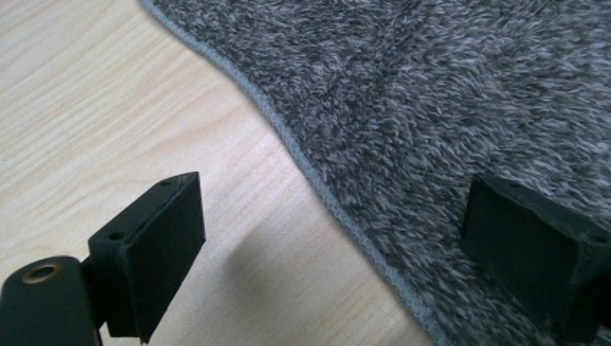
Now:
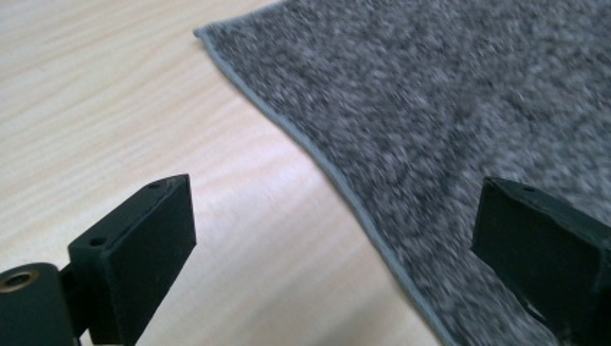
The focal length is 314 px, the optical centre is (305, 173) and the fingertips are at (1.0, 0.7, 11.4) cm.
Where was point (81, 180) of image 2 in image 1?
[26, 158]
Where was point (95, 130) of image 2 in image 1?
[42, 102]
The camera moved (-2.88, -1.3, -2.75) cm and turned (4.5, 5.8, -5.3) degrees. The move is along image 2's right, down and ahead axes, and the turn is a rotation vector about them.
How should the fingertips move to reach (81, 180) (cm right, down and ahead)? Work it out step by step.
In image 1: (26, 158)
Lens distortion: small
Without the rotation = (26, 158) rotated by (-4.5, -5.8, 5.3) degrees = (-34, 153)
Parallax in x = -34 - 81 = -115 px
Pixels from centre = -34 - 305 = -339 px
Depth = (focal length * move right - pixels from centre * move ahead) / parallax = (314 * (-2.88) - (-339) * (-2.75)) / (-115) = (-904.32 - 932.25) / (-115) = -1836.57 / (-115) = 16.0 cm
Right of the camera ≈ -11.6 cm
Down from the camera ≈ 0.4 cm
Offset = (right, down, depth) - fingertips = (-11.6, 0.4, 16.0) - (1.0, 0.7, 11.4) = (-12.6, -0.3, 4.6) cm
Is that point where the fingertips would close? no
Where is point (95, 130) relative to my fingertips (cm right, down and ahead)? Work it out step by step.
In image 1: (42, 102)
Lens distortion: small
Without the rotation = (42, 102) rotated by (-4.5, -5.8, 5.3) degrees = (-4, 95)
Parallax in x = -4 - 95 = -99 px
Pixels from centre = -4 - 305 = -309 px
Depth = (focal length * move right - pixels from centre * move ahead) / parallax = (314 * (-2.88) - (-309) * (-2.75)) / (-99) = (-904.32 - 849.75) / (-99) = -1754.07 / (-99) = 17.7 cm
Right of the camera ≈ -12.0 cm
Down from the camera ≈ -2.4 cm
Offset = (right, down, depth) - fingertips = (-12.0, -2.4, 17.7) - (1.0, 0.7, 11.4) = (-13.0, -3.1, 6.3) cm
Is that point where the fingertips would close? no
